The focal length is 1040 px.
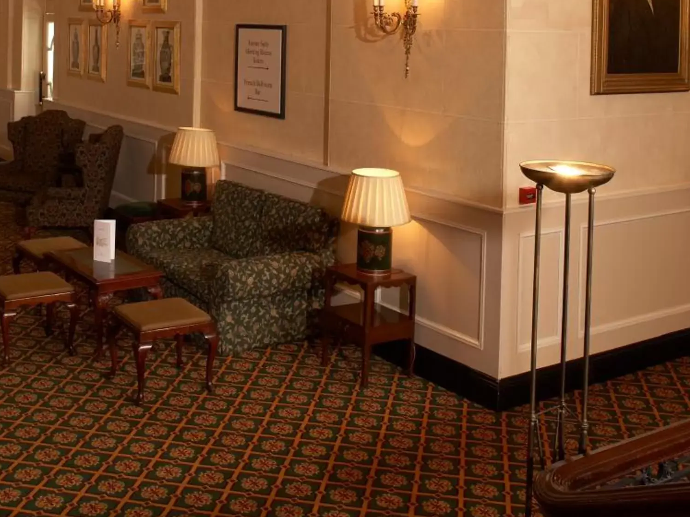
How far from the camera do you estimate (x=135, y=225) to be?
7761 millimetres

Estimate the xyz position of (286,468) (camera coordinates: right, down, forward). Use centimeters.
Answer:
(-30, 104, 526)

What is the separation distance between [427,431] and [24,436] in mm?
2180

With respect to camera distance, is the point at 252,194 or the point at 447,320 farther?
the point at 252,194

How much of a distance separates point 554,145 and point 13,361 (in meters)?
3.66

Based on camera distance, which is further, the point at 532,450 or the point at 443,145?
the point at 443,145

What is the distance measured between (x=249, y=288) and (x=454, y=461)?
75.6 inches

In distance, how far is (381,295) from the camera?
278 inches

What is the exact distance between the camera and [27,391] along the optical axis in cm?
611

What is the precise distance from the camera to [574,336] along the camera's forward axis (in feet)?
21.9

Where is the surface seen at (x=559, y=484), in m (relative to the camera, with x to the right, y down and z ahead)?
(0.53, 0.56, 2.69)

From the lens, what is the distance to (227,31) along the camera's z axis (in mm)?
8632

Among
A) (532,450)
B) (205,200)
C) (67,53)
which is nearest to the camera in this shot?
(532,450)

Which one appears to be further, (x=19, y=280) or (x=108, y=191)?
(x=108, y=191)

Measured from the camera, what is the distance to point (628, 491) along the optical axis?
2323mm

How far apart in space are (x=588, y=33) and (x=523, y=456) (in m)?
2.62

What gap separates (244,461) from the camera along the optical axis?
5308 millimetres

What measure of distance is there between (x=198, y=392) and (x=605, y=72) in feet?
10.4

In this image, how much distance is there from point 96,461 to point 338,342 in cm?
220

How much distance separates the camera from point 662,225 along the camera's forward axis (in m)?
7.09

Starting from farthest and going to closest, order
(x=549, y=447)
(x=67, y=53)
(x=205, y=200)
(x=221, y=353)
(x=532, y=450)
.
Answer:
1. (x=67, y=53)
2. (x=205, y=200)
3. (x=221, y=353)
4. (x=549, y=447)
5. (x=532, y=450)

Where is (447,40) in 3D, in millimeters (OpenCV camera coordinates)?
(622, -1333, 6395)

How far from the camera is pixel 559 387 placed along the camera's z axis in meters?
6.55
